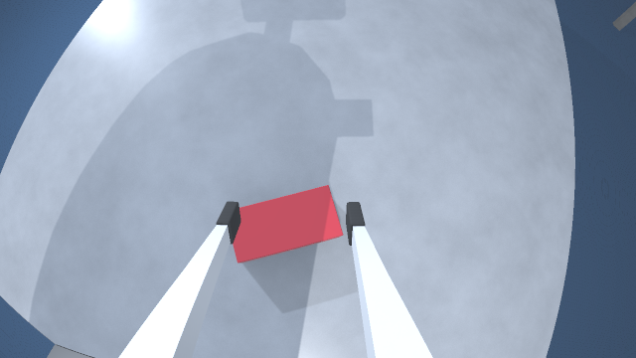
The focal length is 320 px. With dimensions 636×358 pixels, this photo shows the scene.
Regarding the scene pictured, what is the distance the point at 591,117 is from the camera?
1388 millimetres

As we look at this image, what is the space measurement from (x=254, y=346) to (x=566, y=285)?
61.20 inches

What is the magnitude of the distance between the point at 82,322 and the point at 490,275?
385mm

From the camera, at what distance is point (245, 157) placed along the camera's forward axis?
0.268m

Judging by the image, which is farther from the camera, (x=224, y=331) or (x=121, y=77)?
(x=121, y=77)

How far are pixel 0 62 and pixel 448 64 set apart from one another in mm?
2366

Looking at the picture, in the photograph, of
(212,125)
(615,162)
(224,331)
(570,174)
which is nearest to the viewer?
(224,331)

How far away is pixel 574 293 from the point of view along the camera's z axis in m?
1.098

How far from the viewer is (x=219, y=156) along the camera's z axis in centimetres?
26.6

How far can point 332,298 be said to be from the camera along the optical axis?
0.244 meters

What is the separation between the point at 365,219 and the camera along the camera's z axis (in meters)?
0.263

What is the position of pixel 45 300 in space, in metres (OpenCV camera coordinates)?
(-0.269, 0.120, 0.212)

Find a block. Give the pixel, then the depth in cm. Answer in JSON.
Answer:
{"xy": [286, 224], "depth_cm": 23.3}

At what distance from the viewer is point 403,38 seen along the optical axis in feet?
1.050

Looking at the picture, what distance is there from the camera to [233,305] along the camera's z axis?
235 mm

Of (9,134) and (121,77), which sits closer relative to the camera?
(121,77)

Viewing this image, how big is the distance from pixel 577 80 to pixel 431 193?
2.047 metres

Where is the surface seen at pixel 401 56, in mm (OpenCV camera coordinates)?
(90, -131, 313)
